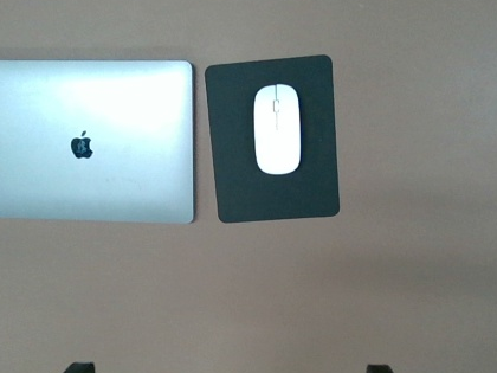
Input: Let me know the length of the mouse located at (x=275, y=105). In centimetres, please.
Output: about 11.5 centimetres
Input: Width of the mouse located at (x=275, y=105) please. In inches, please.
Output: about 2.3 inches
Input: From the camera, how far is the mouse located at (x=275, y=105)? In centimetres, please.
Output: about 58.8 centimetres
